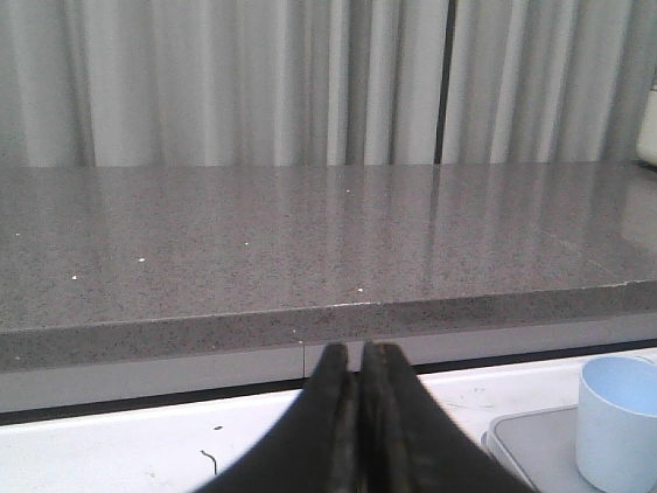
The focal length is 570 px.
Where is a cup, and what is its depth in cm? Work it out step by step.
Location: (622, 443)
Edges: (593, 485), (649, 361)
Apparent size = √((649 - 593)² + (485 - 361)²) = 136 px
Physical size ≈ 10.3 cm
Depth = focal length · physical size / apparent size = 570 · 10.3 / 136 = 43.2 cm
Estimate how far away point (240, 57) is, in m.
1.08
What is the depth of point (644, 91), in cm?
131.0
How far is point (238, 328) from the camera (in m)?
0.56
